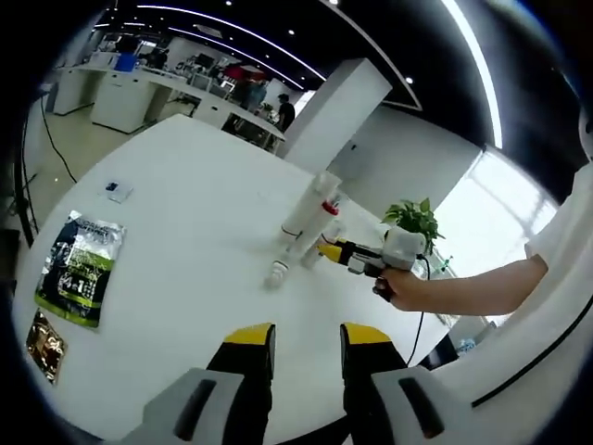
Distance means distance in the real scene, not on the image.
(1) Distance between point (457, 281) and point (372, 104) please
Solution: 305.6 cm
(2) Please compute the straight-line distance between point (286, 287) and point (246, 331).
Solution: 25.2 cm
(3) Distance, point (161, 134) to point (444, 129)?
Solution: 342.1 cm
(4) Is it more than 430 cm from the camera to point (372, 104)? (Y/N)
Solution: N
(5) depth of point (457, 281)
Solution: 28.2 cm
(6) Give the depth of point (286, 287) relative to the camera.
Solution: 34.0 cm
